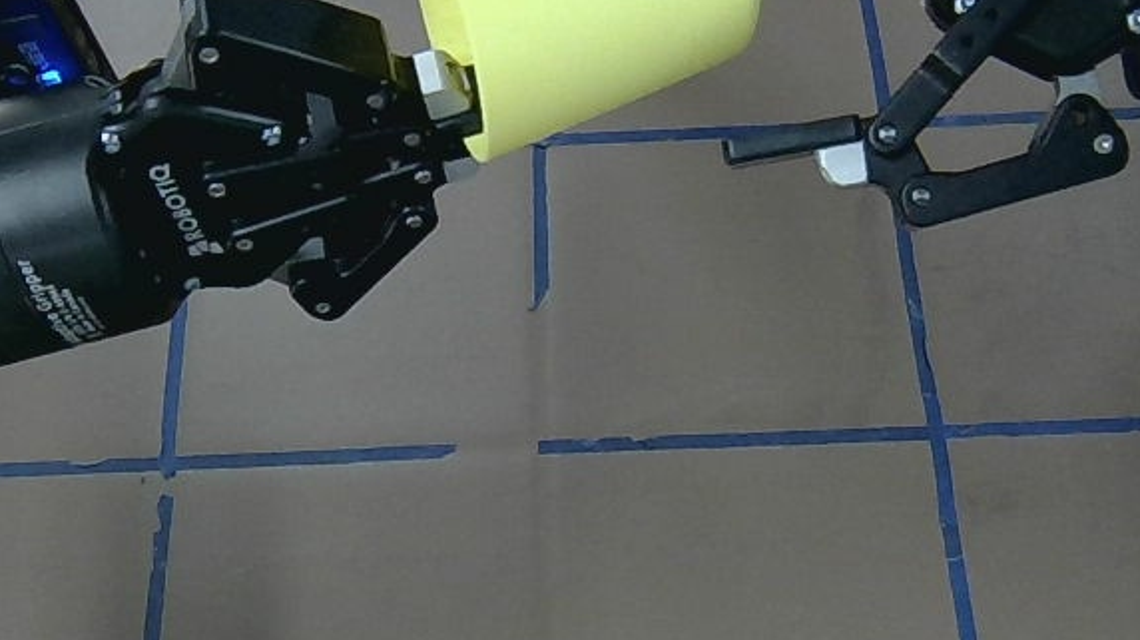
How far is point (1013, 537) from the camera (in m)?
0.842
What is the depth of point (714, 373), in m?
0.901
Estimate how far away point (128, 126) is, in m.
0.383
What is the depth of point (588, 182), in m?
0.964
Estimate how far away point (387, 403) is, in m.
0.905
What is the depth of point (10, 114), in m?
0.391
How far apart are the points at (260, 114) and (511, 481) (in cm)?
49.9
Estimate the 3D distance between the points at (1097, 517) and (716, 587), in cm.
23.5
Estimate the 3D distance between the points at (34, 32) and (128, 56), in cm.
7.4
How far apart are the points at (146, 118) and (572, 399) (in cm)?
54.0
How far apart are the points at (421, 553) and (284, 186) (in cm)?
47.0
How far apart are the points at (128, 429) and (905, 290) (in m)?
0.516
